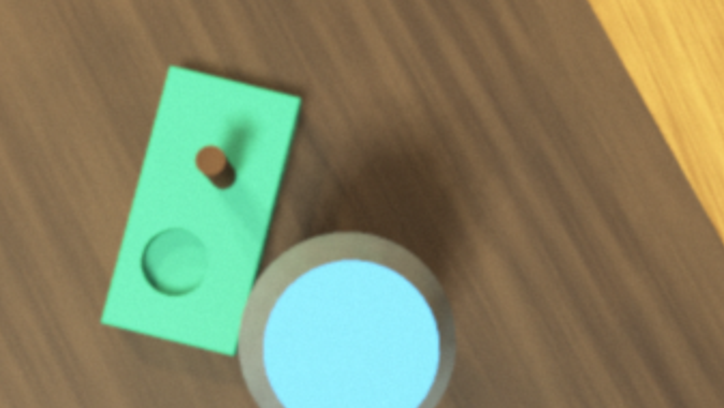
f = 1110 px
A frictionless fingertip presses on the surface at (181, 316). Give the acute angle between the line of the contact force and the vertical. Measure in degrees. 0°.
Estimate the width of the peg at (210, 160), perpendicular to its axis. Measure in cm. 0.7 centimeters.
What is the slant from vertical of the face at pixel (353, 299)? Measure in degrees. 90°.
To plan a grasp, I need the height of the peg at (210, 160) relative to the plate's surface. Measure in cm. 3.4 centimeters.
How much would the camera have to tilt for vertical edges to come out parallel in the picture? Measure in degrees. 84°.
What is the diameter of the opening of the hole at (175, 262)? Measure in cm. 1.9 centimeters.
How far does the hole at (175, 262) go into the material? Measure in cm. 0.6 centimeters.
